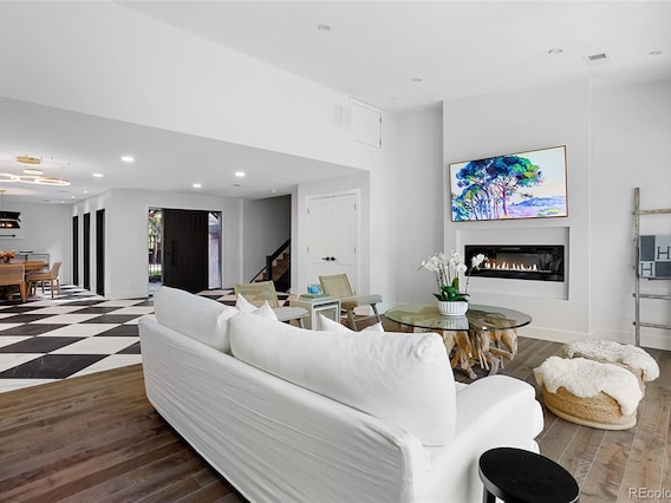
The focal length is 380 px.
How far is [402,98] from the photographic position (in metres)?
5.46

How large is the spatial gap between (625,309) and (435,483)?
4774 mm

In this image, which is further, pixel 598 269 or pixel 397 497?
pixel 598 269

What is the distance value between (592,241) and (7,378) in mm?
6439

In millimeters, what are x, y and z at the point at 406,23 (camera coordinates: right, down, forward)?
(670, -2154, 3563)

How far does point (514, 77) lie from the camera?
4657 millimetres

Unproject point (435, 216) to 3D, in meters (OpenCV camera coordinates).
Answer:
(1.57, -0.55, 5.97)

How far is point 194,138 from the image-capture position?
390 centimetres

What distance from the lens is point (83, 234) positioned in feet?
31.6

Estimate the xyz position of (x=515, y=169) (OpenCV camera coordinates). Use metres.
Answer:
(2.31, -1.06, 4.90)

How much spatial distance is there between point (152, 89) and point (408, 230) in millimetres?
4211

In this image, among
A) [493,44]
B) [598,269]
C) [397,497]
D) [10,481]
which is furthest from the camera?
[598,269]

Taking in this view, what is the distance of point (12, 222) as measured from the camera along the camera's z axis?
925 centimetres

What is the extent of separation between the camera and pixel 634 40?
12.3ft

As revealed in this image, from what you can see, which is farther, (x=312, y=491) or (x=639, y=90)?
(x=639, y=90)

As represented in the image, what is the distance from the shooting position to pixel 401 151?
635cm

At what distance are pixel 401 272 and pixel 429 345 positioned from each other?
5246 mm

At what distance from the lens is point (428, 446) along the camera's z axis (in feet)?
3.97

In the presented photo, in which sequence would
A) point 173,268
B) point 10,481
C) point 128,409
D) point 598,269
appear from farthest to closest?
point 173,268, point 598,269, point 128,409, point 10,481

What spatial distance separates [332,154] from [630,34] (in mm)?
3352

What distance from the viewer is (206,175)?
615 cm

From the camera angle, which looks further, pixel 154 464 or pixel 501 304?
pixel 501 304

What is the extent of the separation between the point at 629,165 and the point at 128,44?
5.57m
